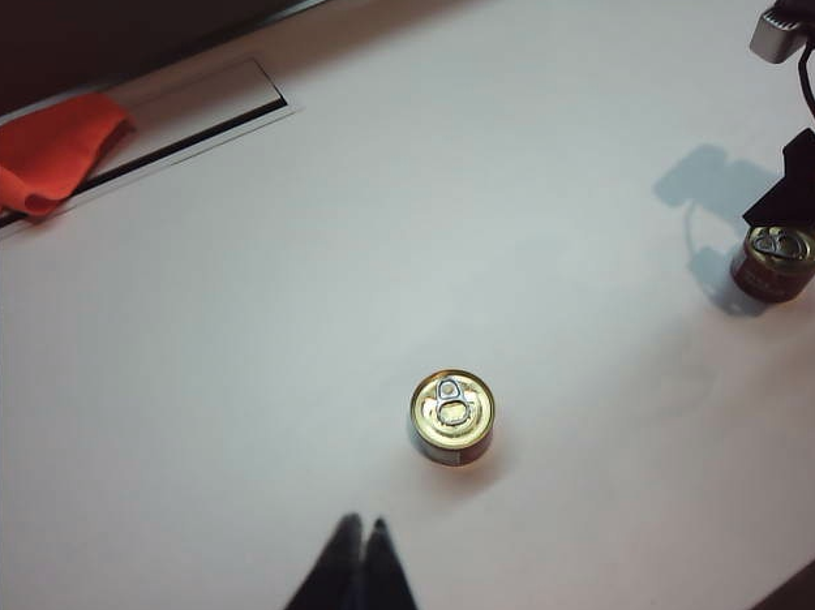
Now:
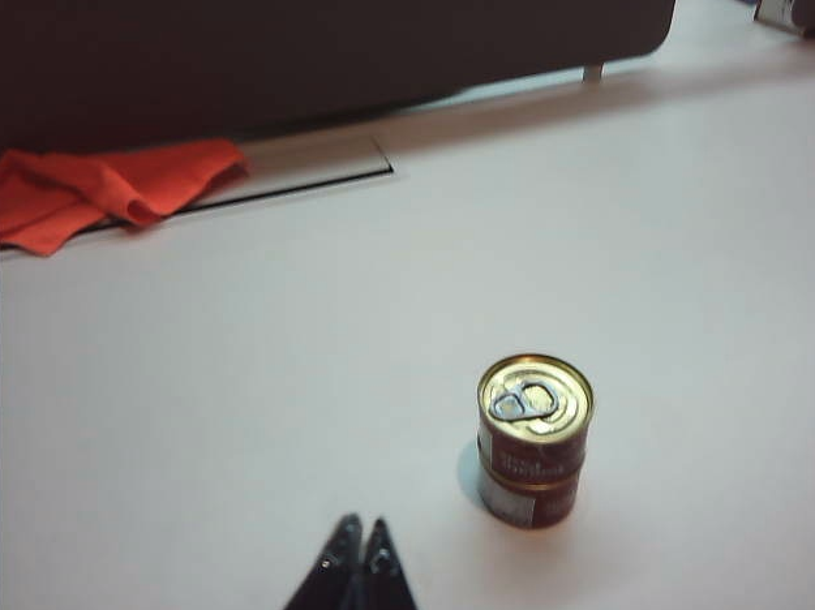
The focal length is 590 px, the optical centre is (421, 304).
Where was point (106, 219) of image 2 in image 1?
[4, 212]
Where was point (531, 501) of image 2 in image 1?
[457, 453]
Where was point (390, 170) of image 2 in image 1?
[282, 102]
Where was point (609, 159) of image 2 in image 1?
[496, 58]
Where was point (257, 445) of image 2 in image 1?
[228, 434]
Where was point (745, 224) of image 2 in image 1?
[621, 126]
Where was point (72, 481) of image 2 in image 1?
[80, 498]
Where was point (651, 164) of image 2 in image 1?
[536, 60]
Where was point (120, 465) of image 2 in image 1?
[116, 475]
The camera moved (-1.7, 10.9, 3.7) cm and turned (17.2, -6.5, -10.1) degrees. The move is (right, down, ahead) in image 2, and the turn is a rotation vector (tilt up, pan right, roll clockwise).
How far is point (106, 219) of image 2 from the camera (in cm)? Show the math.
In image 1: (4, 212)
Lens distortion: small
Corrected for the turn = (4, 212) rotated by (-17.2, 6.5, 10.1) degrees = (109, 329)
Shift in y = 329 - 219 = 110 px
Pixels from centre = 329 - 304 = 25 px
Depth = (focal length × move down - pixels from centre × move ahead) / shift = (590 × 10.9 - 25 × 3.7) / 110 = (6431 - 92.5) / 110 = 6338.5 / 110 = 57.6 cm
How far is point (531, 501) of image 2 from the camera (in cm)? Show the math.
In image 1: (457, 453)
Lens distortion: small
Corrected for the turn = (457, 453) rotated by (-17.2, 6.5, 10.1) degrees = (487, 678)
Shift in y = 678 - 501 = 177 px
Pixels from centre = 678 - 304 = 374 px
Depth = (focal length × move down - pixels from centre × move ahead) / shift = (590 × 10.9 - 374 × 3.7) / 177 = (6431 - 1383.8) / 177 = 5047.2 / 177 = 28.5 cm
